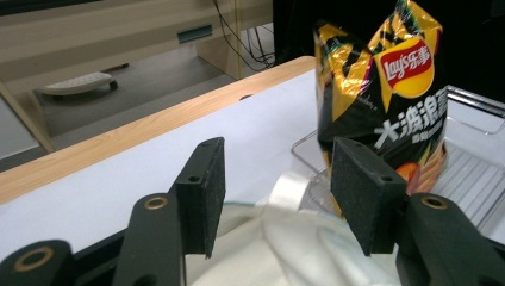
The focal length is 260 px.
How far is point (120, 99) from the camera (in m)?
1.627
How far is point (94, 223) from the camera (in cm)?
28.7
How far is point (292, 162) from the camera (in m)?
0.350
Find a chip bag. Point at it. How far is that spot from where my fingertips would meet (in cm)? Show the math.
Where the fingertips would meet: at (274, 160), depth ≈ 11.4 cm
Chip bag: at (382, 89), depth ≈ 20.1 cm
Forward = object depth - fingertip depth = 20.1 - 11.4 = 8.7 cm
Right of the fingertips ≈ 9.2 cm
Down from the fingertips ≈ -4.9 cm
Distance = √(forward² + right² + down²) = √(8.7² + 9.2² + (-4.9)²) = 13.6 cm
